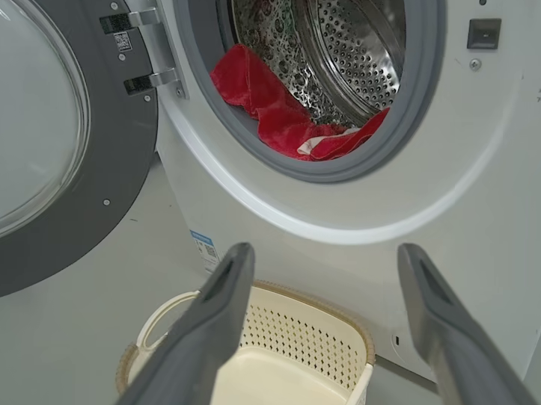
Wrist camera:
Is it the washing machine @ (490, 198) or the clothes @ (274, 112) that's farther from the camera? clothes
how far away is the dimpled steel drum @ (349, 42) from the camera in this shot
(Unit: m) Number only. 0.70
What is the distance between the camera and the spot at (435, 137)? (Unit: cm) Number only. 33
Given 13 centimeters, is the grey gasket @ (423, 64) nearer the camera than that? no
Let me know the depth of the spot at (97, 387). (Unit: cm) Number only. 59
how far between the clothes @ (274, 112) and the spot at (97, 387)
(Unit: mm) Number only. 524
